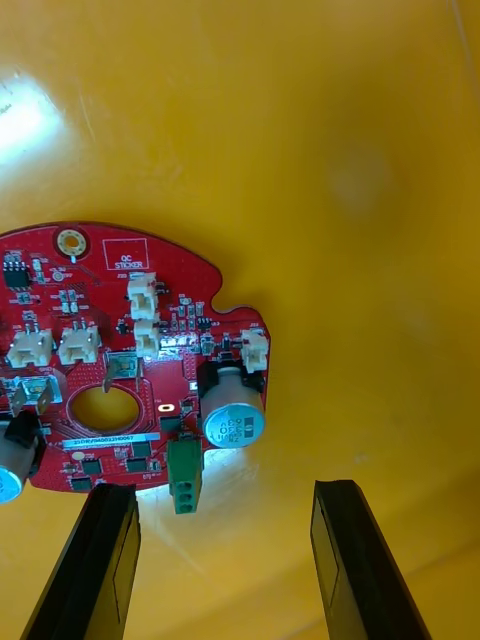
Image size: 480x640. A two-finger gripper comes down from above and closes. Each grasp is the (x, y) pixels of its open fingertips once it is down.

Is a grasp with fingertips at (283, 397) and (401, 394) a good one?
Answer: No

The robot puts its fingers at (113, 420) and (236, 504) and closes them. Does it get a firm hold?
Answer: Yes

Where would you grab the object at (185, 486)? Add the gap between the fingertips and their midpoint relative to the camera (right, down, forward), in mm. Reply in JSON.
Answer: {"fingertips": [[129, 472], [234, 464]], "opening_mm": 32, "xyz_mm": [-14, 48, 120]}

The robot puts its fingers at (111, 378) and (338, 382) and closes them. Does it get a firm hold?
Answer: Yes

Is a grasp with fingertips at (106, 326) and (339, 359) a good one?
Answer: No

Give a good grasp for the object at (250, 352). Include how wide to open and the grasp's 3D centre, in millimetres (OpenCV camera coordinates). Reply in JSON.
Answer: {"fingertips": [[205, 283], [263, 461]], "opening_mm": 63, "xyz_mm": [2, 20, 107]}

